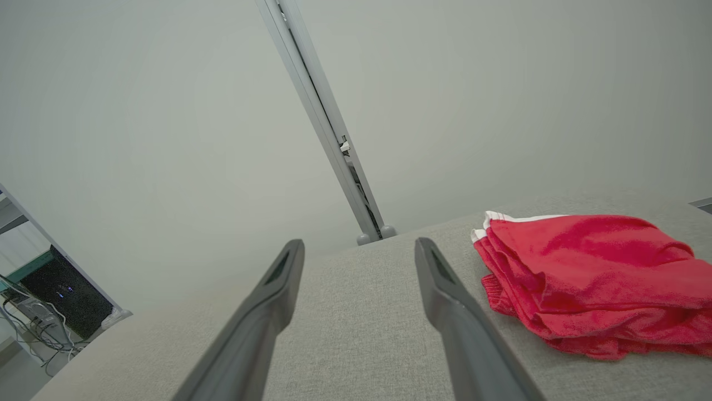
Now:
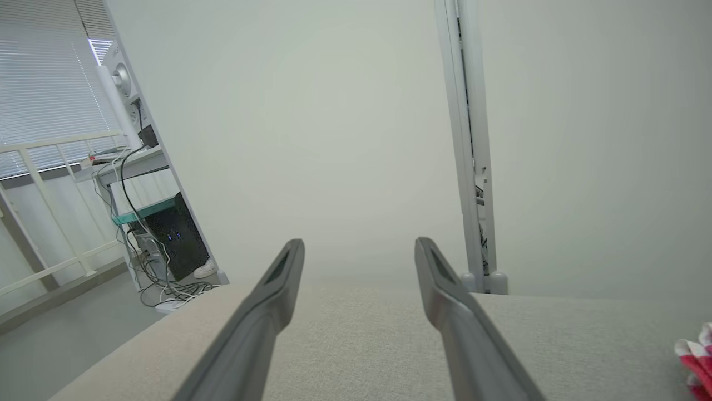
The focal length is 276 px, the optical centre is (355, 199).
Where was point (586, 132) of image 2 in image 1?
[412, 89]
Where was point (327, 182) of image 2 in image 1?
[208, 186]
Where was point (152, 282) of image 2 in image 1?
[55, 351]
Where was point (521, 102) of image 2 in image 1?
[355, 72]
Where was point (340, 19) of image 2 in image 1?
[166, 18]
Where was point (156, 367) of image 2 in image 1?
out of view
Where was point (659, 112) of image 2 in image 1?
[460, 60]
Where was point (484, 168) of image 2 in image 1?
[343, 136]
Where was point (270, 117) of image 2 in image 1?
[124, 132]
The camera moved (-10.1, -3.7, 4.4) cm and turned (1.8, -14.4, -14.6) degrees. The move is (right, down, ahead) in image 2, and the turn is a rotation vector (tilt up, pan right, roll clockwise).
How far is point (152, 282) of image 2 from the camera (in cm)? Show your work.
Same point in image 1: (55, 351)
Lens distortion: too large to triangulate
Depth: about 140.5 cm
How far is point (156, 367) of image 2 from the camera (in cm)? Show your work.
Same point in image 1: out of view, so can't triangulate
Depth: about 42.4 cm
